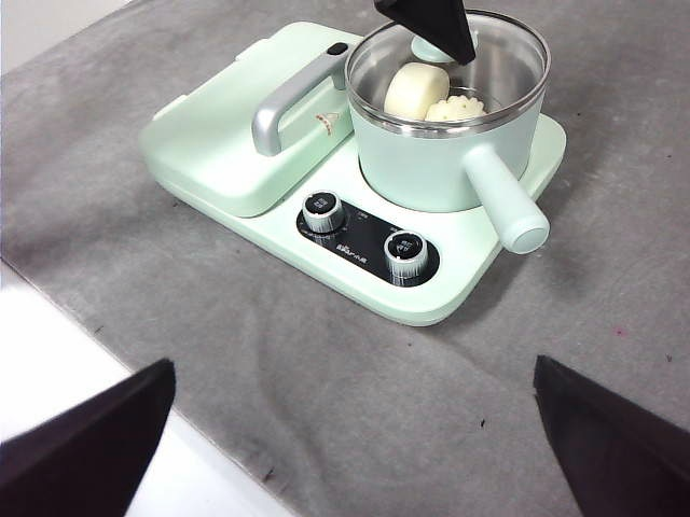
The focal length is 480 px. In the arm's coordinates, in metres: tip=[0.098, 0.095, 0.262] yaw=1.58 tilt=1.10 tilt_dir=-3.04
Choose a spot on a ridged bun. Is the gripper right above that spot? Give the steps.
Ridged bun: at (458, 108)
Where the gripper would land: below the picture
Offset right in the picture ≈ 0.065 m
Offset up in the picture ≈ 0.297 m
Picture right, in the arm's axes = (cos(yaw), sin(yaw)) = (cos(1.58), sin(1.58)) = (-0.009, 1.000)
Picture up, in the arm's axes = (-sin(yaw), cos(yaw)) = (-1.000, -0.009)
Move = offset right · picture right + offset up · picture up = 0.065 · (-0.009, 1.000) + 0.297 · (-1.000, -0.009) = (-0.298, 0.062) m
Target = tip + move = (0.098, 0.095) + (-0.298, 0.062) = (-0.200, 0.157) m
Length of the move = √((-0.298)² + 0.062²) = 0.304 m
Lined up (within 0.02 m)? 0.304 ≥ 0.02, so no
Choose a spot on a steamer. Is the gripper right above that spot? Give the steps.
Steamer: at (442, 162)
Where the gripper would land: below the picture
Offset right in the picture ≈ 0.044 m
Offset up in the picture ≈ 0.232 m
Picture right, in the arm's axes = (cos(yaw), sin(yaw)) = (cos(1.58), sin(1.58)) = (-0.009, 1.000)
Picture up, in the arm's axes = (-sin(yaw), cos(yaw)) = (-1.000, -0.009)
Move = offset right · picture right + offset up · picture up = 0.044 · (-0.009, 1.000) + 0.232 · (-1.000, -0.009) = (-0.232, 0.042) m
Target = tip + move = (0.098, 0.095) + (-0.232, 0.042) = (-0.134, 0.137) m
Length of the move = √((-0.232)² + 0.042²) = 0.236 m
Lined up (within 0.02 m)? 0.236 ≥ 0.02, so no
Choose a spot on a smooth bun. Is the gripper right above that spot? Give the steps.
Smooth bun: at (415, 88)
Where the gripper would land: below the picture
Offset right in the picture ≈ 0.032 m
Offset up in the picture ≈ 0.314 m
Picture right, in the arm's axes = (cos(yaw), sin(yaw)) = (cos(1.58), sin(1.58)) = (-0.009, 1.000)
Picture up, in the arm's axes = (-sin(yaw), cos(yaw)) = (-1.000, -0.009)
Move = offset right · picture right + offset up · picture up = 0.032 · (-0.009, 1.000) + 0.314 · (-1.000, -0.009) = (-0.314, 0.029) m
Target = tip + move = (0.098, 0.095) + (-0.314, 0.029) = (-0.216, 0.124) m
Length of the move = √((-0.314)² + 0.029²) = 0.315 m
Lined up (within 0.02 m)? 0.315 ≥ 0.02, so no
